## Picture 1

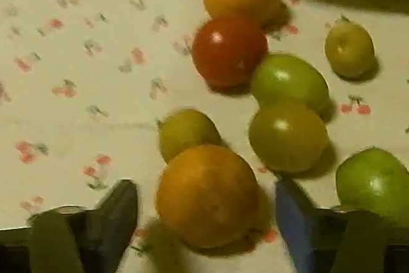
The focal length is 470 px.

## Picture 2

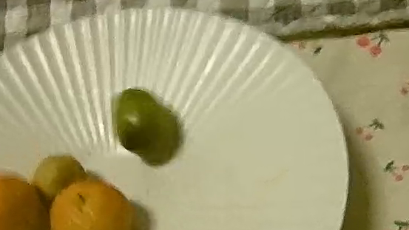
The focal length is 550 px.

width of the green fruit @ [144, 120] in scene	1.6 inches.
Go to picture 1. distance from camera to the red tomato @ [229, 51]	8.5 inches.
